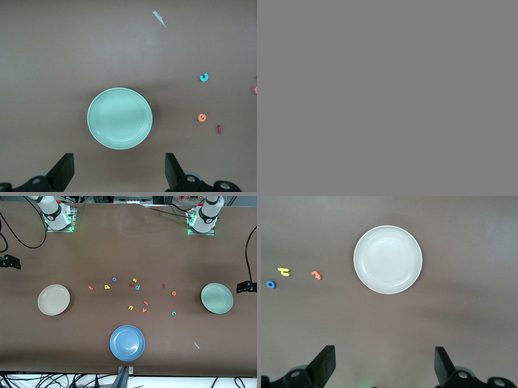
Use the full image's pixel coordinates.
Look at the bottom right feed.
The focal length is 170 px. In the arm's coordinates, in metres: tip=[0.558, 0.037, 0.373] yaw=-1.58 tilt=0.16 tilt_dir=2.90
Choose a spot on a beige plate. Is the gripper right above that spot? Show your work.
Beige plate: at (388, 259)
Where the gripper would land: (397, 276)
Error right in the picture ≈ -0.025 m
Error up in the picture ≈ 0.052 m
Picture right, in the arm's axes = (cos(yaw), sin(yaw)) = (cos(-1.58), sin(-1.58)) = (-0.009, -1.000)
Picture up, in the arm's axes = (-sin(yaw), cos(yaw)) = (1.000, -0.009)
Move = error right × picture right + error up × picture up = -0.025 × (-0.009, -1.000) + 0.052 × (1.000, -0.009) = (0.052, 0.025) m
Target = tip + move = (0.558, 0.037) + (0.052, 0.025) = (0.610, 0.062) m
Length of the move = √(0.052² + 0.025²) = 0.058 m
Lined up (within 0.02 m)? 0.058 ≥ 0.02, so no
